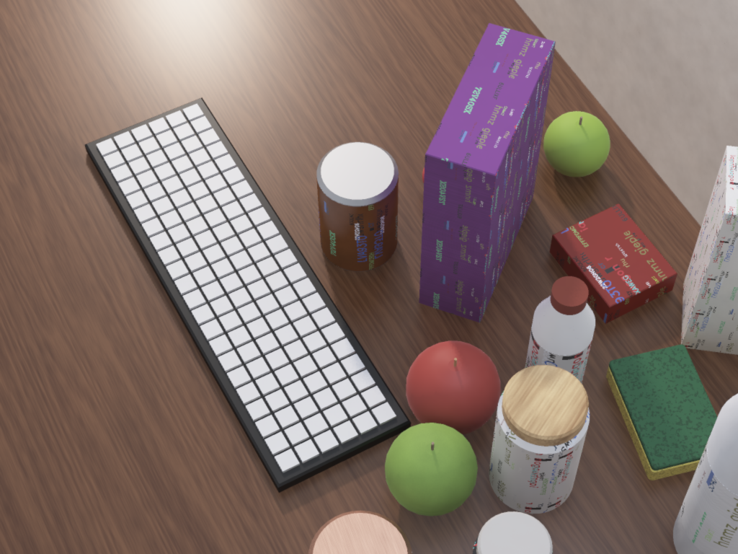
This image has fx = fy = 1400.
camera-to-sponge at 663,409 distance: 4.0 feet
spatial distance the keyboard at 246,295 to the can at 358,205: 0.5 feet
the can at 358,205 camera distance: 4.1 feet
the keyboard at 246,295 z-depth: 4.3 feet
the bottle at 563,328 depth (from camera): 3.8 feet
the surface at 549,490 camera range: 3.8 feet
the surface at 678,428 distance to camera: 4.0 feet
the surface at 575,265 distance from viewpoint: 4.3 feet
